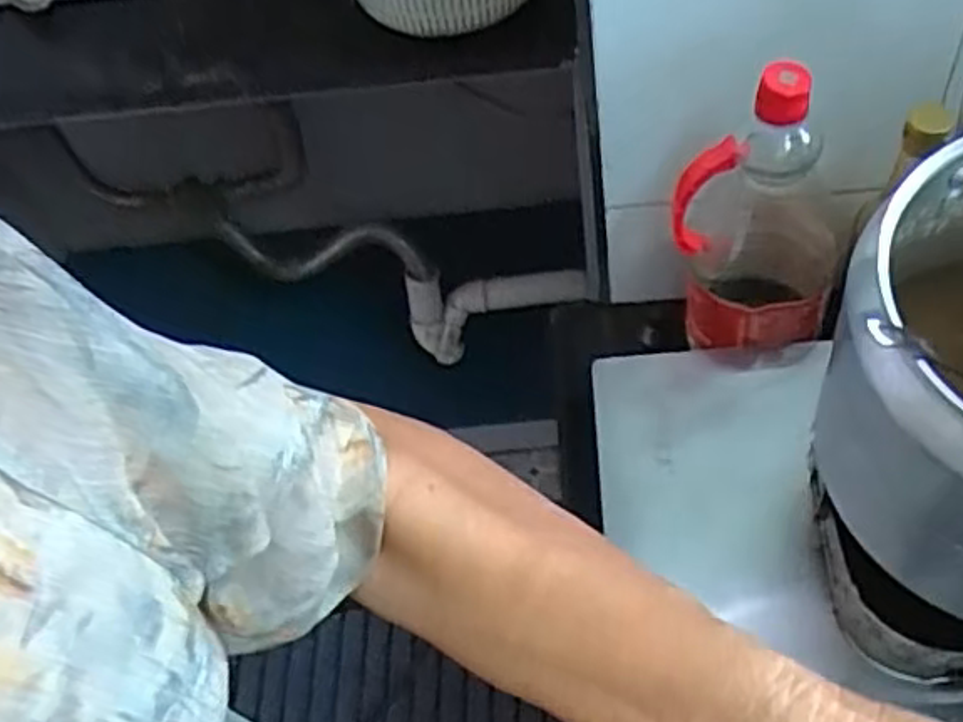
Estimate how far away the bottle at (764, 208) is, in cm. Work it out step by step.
Edges: (766, 64), (806, 342)
True size ≈ 20.5 cm
Size in the image = √((806 − 766)² + (342 − 64)²) = 281 px
Focal length ≈ 950 px
Distance from the camera = focal length × true size / size in the image = 950 × 20.5 / 281 = 69.3 cm
